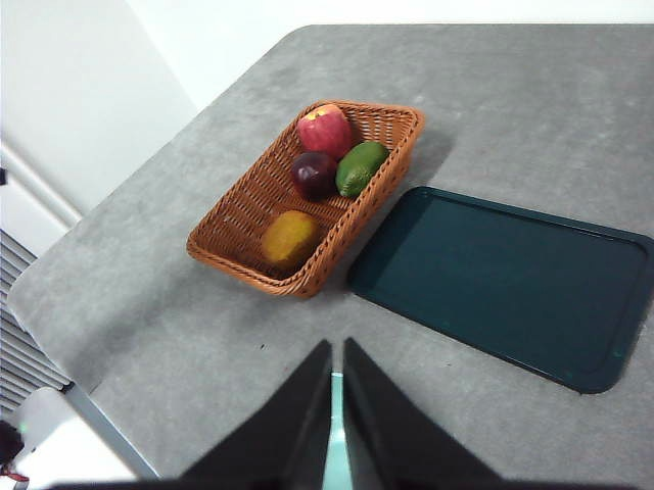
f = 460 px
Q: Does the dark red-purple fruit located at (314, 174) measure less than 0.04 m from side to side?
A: no
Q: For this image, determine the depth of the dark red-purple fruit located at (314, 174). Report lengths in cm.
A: Approximately 54.8 cm.
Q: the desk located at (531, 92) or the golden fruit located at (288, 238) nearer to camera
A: The golden fruit is in front.
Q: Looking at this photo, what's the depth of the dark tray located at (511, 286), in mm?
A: About 433 mm.
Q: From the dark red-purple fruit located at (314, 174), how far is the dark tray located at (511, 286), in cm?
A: It comes to 25.4 cm.
